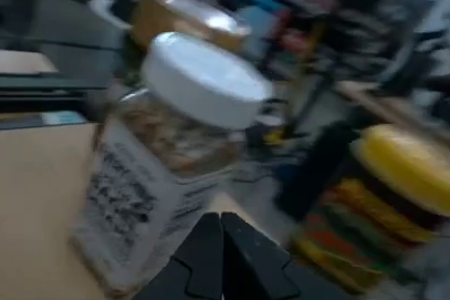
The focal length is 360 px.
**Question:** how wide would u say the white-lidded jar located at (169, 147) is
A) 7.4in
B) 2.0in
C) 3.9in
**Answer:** B)

